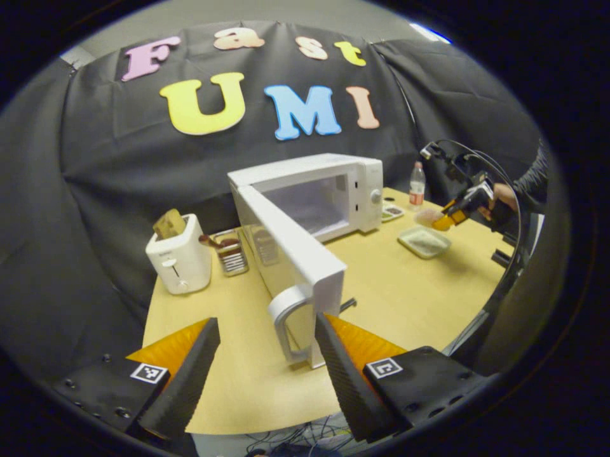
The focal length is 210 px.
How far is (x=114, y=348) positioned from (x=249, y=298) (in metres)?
0.670

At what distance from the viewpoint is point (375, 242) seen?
637 mm

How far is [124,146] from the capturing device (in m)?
0.466

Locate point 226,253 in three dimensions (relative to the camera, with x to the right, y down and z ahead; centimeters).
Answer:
(-21.0, 7.7, 51.3)

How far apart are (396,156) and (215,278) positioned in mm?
1259

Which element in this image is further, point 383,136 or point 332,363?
point 383,136

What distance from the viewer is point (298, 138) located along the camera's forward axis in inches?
32.61

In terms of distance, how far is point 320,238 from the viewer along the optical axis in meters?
0.642

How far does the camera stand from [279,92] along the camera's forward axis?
2.292ft

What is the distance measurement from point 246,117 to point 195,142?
0.239 metres

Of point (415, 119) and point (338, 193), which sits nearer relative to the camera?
point (338, 193)

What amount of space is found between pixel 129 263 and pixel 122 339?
415 mm

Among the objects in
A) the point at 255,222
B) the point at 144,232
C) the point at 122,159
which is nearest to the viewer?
the point at 255,222

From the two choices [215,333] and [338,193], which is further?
[338,193]

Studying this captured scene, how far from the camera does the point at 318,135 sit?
870 mm

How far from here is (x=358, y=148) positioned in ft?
3.278

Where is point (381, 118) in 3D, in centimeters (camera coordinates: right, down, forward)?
(49.9, -73.5, 99.2)

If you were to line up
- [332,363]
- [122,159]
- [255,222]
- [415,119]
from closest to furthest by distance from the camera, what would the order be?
[332,363]
[255,222]
[122,159]
[415,119]

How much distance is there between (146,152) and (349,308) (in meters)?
0.855

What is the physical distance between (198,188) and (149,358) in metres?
0.760

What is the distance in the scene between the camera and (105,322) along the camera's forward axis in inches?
15.90

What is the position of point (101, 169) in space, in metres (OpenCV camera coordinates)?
(-0.739, -0.269, 0.439)

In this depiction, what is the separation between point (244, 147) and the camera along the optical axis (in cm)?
72.8
